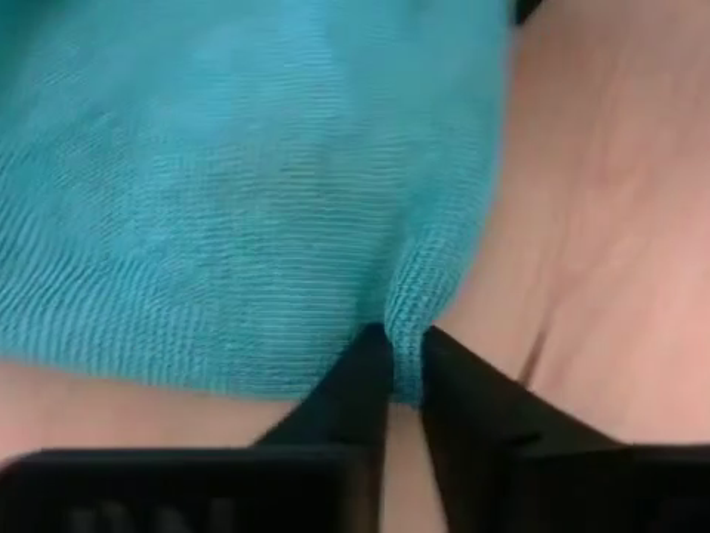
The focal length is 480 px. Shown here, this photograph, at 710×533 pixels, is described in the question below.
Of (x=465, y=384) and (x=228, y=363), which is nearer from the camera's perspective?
(x=465, y=384)

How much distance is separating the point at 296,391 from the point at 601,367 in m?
0.063

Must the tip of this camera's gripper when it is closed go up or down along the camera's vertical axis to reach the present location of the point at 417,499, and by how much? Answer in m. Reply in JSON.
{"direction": "down", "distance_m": 0.025}

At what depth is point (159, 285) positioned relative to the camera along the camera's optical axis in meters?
0.101

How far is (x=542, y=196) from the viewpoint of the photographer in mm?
106

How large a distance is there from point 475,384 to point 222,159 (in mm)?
72

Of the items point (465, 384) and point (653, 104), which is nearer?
point (465, 384)

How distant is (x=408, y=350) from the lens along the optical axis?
0.096 meters

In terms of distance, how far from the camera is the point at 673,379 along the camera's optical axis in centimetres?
9.7

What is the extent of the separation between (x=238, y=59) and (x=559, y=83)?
7.7cm

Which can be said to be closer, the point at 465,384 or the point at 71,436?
the point at 465,384

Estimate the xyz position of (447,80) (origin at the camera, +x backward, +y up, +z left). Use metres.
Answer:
(-0.112, 0.043, -0.022)

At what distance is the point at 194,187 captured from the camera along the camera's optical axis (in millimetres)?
106

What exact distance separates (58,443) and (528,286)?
103 mm

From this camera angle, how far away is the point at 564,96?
0.113 metres

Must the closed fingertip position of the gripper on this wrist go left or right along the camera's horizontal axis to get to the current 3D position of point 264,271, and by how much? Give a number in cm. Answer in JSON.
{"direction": "left", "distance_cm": 2.9}

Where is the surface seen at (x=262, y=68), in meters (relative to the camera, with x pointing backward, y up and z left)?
(-0.114, 0.047, 0.022)

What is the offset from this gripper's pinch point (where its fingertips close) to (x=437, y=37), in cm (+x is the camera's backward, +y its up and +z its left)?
(-0.5, 7.5, -1.0)

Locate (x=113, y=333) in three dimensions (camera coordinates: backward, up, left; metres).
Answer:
(-0.098, -0.014, 0.050)

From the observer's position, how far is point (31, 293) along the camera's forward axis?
10.1 centimetres

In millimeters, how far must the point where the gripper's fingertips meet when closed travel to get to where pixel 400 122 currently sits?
53

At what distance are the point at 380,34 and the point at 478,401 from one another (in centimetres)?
8.9

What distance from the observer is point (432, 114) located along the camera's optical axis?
11.0 centimetres

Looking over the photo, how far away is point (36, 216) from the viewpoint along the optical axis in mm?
106

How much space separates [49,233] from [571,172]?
117 mm
